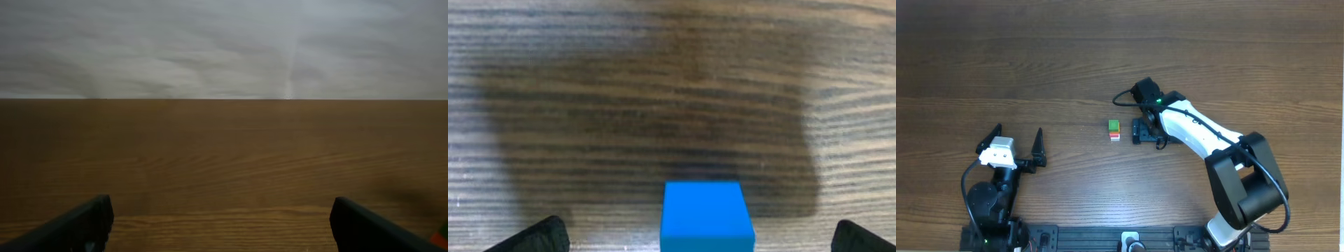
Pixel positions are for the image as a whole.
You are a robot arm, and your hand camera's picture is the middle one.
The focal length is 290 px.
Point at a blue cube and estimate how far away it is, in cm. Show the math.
Location: (706, 236)
Opposite edges: (660, 241), (755, 241)
Apparent size = 755 − 660 = 95 px
Real size ≈ 2.5 cm
Depth = focal length × real size / apparent size = 290 × 2.5 / 95 = 7.6 cm
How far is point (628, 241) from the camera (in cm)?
10.8
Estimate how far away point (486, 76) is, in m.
0.08
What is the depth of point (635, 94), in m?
0.09
